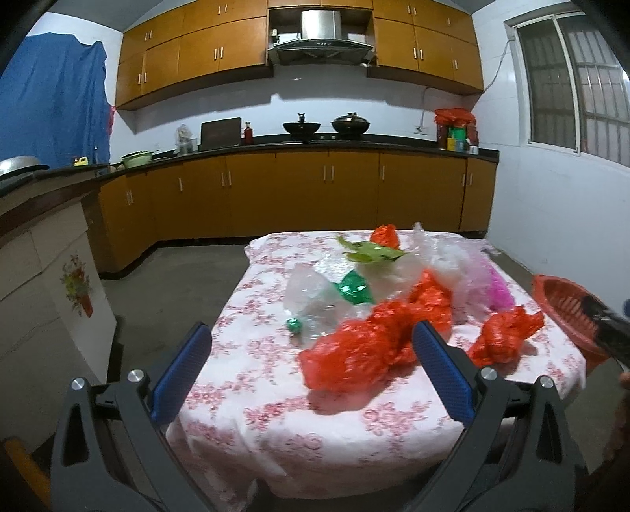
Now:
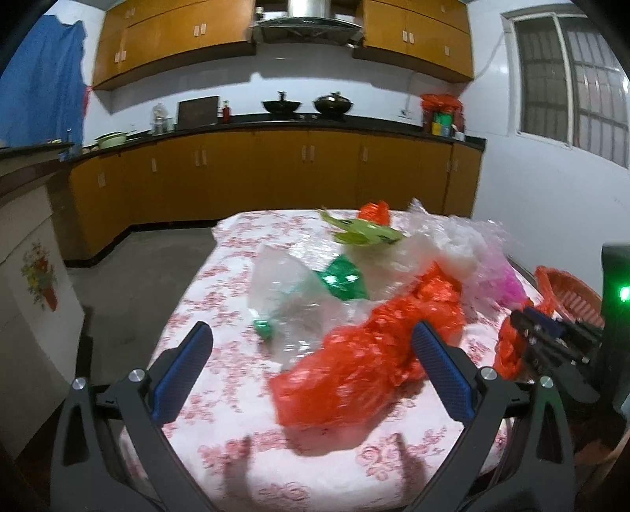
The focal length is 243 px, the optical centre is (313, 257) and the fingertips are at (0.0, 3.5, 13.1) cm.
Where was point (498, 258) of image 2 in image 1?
[483, 270]
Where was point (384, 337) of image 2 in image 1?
[379, 326]
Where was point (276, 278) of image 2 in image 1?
[304, 287]
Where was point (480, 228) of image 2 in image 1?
[468, 245]
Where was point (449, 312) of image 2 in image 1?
[437, 313]
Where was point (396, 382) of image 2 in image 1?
[389, 361]
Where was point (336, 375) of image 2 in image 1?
[343, 349]
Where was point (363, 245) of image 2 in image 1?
[369, 263]
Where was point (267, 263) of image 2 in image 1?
[297, 276]
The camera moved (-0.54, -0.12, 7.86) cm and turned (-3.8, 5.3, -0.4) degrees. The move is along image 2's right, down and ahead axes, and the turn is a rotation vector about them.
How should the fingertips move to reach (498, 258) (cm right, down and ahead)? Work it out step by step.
Match in image 1: (483, 270)
Lens distortion: too large to triangulate
Depth by eye ≈ 22.3 cm
Right of the camera ≈ 21.6 cm
Down from the camera ≈ 0.1 cm
Offset = (right, down, depth) - fingertips = (21.6, 0.1, 22.3) - (0.0, 3.5, 13.1) = (21.6, -3.4, 9.2) cm
Between the fingers? no
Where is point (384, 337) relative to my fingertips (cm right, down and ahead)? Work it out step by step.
Match in image 1: (379, 326)
Lens distortion: small
Corrected for the turn = (379, 326) rotated by (3.8, -5.3, 0.4) degrees = (354, 308)
Shift in x = 354 - 384 = -30 px
Pixels from centre = 354 - 313 = 41 px
Depth = (focal length · move right - pixels from centre · move ahead) / shift = (243 · (-0.54) - 41 · 7.86) / (-30) = (-131.22 - 322.26) / (-30) = -453.48 / (-30) = 15.1 cm
Right of the camera ≈ 4.7 cm
Down from the camera ≈ 5.3 cm
Offset = (right, down, depth) - fingertips = (4.7, 5.3, 15.1) - (0.0, 3.5, 13.1) = (4.7, 1.8, 2.0) cm
Between the fingers? no
